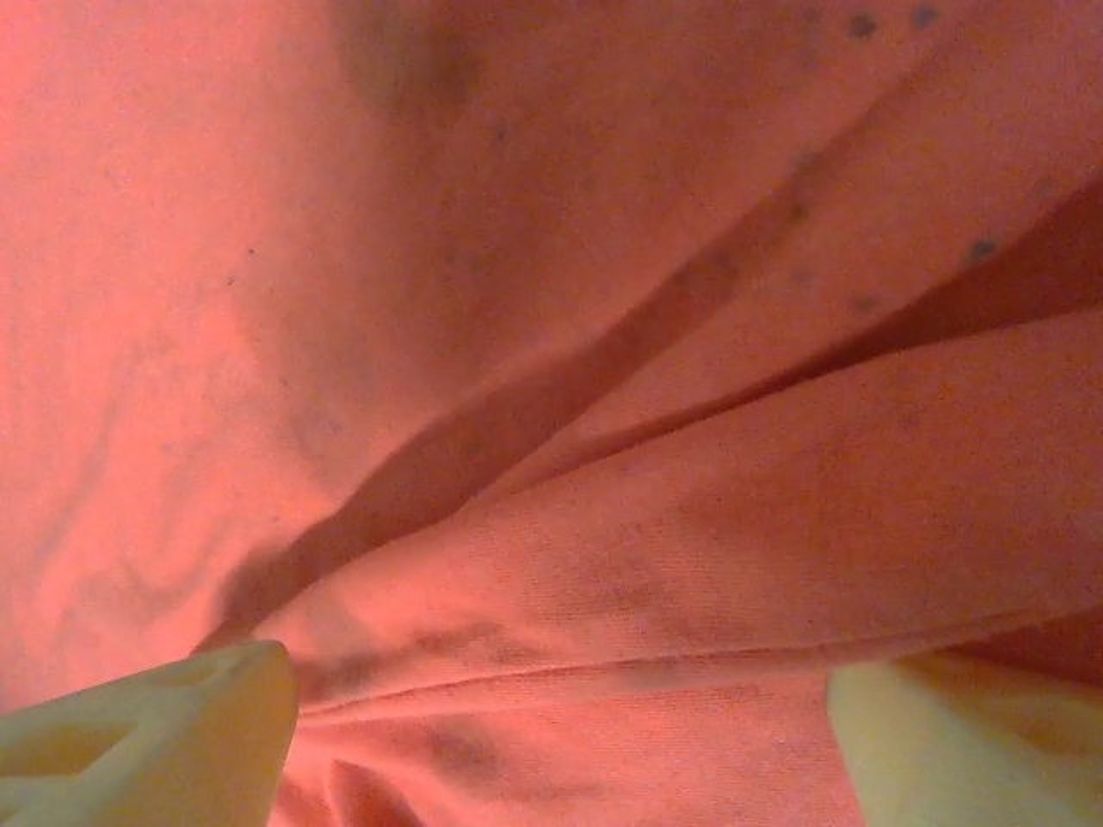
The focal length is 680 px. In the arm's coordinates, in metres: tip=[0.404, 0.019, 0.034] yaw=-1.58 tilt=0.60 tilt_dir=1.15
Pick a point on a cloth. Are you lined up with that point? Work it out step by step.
Cloth: pixel (655, 569)
Spot straight below the gripper: (582, 652)
Error right in the picture: about 0.010 m
Error up in the picture: about 0.015 m
Picture right, in the arm's axes = (cos(yaw), sin(yaw)) = (cos(-1.58), sin(-1.58)) = (-0.009, -1.000)
Picture up, in the arm's axes = (-sin(yaw), cos(yaw)) = (1.000, -0.009)
Move = error right * picture right + error up * picture up = 0.010 * (-0.009, -1.000) + 0.015 * (1.000, -0.009) = (0.015, -0.010) m
New position = tip + move = (0.404, 0.019) + (0.015, -0.010) = (0.419, 0.009) m
Distance to move = sqrt(0.015^2 + (-0.010)^2) = 0.018 m
Lined up (within 0.02 m)? 0.018 < 0.02, so yes
